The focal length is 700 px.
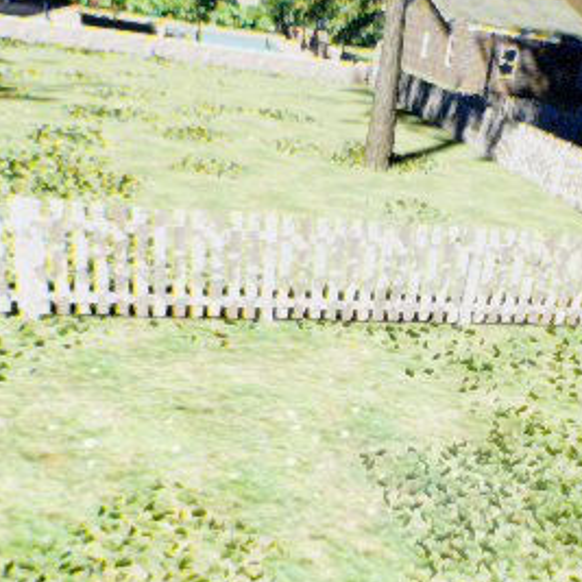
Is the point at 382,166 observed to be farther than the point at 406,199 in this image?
Yes

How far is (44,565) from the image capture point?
4.69 metres

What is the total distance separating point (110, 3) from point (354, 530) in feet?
211

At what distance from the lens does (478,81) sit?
3892 cm

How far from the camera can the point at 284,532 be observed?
502cm

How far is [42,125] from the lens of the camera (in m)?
17.5

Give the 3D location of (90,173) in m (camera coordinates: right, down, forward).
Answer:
(-3.51, -2.09, 13.86)

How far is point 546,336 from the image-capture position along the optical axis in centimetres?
859

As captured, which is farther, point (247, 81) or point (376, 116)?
point (247, 81)

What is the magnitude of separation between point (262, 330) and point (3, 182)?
674cm

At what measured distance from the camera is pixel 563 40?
38.1 m

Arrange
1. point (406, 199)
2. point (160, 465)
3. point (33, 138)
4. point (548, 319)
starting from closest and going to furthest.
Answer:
point (160, 465)
point (548, 319)
point (406, 199)
point (33, 138)

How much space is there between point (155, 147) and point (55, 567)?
13034 millimetres

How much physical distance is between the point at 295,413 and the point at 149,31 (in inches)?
1418

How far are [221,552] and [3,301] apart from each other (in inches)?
172

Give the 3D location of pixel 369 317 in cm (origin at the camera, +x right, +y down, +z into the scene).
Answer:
(101, 34, 866)

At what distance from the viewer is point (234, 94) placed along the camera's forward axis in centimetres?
2613

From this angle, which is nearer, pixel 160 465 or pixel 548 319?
pixel 160 465

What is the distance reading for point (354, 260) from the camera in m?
8.19

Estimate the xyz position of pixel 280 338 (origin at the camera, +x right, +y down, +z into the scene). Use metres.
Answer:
(-0.08, 0.56, 8.00)

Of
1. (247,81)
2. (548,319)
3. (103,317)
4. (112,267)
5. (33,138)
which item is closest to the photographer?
(103,317)

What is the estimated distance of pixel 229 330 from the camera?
8128 millimetres

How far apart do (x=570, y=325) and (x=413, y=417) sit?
352 cm
